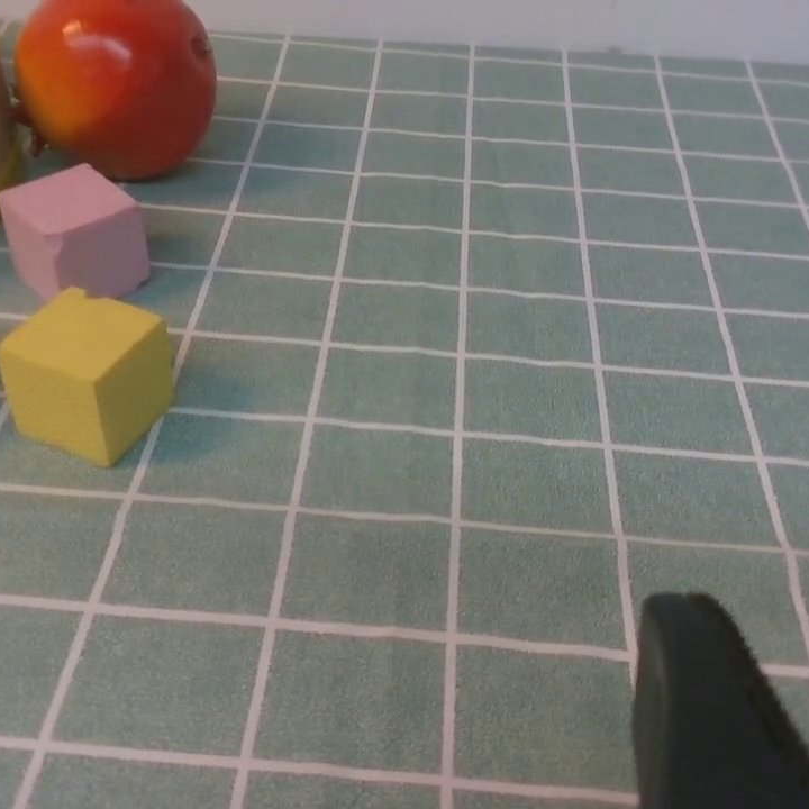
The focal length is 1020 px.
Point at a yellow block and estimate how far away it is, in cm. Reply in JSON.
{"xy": [83, 357], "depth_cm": 29.2}
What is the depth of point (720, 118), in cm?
49.4
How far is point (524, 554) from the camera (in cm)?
29.3
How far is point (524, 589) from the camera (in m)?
0.28
